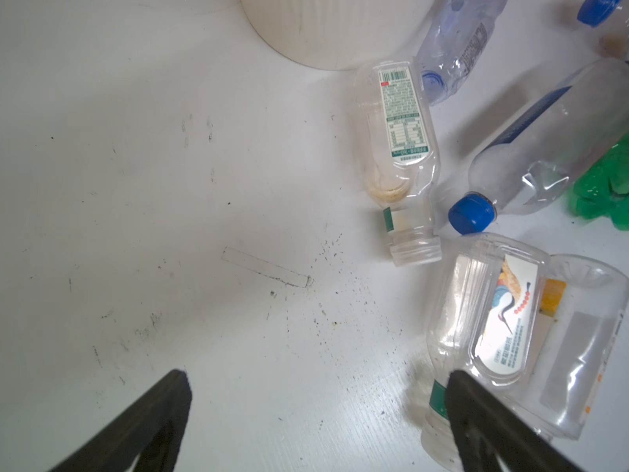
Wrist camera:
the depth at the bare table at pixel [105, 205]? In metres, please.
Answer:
That's 0.257 m.
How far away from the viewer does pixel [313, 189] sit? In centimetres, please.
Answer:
Close to 25.8 cm.
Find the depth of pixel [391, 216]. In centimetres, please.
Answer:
Around 21.8 cm.
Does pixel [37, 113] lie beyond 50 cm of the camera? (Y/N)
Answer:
N
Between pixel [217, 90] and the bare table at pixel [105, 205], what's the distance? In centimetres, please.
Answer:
roughly 15.3 cm
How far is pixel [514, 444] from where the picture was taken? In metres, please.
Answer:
0.063 m.
